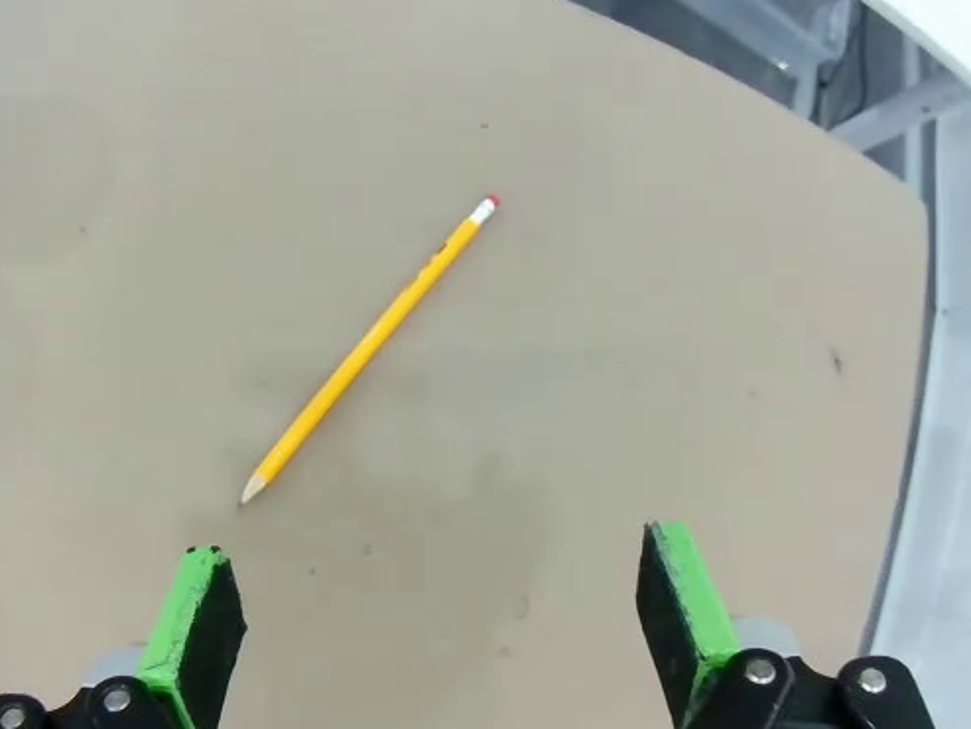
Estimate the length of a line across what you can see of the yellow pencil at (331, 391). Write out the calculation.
Actual size ≈ 17.9 cm
Endpoints: (240, 501), (493, 196)
Size in the image = sqrt((493 - 240)^2 + (501 - 196)^2) = 396 px
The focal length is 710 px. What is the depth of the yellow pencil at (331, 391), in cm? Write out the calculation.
Depth = focal length * actual size / size in the image = 710 * 17.9 / 396 = 32.1 cm
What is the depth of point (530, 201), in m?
0.332
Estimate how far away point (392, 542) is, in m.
0.309
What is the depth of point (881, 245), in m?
0.375
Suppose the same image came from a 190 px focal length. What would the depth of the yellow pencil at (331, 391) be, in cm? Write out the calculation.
Depth = focal length * actual size / size in the image = 190 * 17.9 / 396 = 8.6 cm
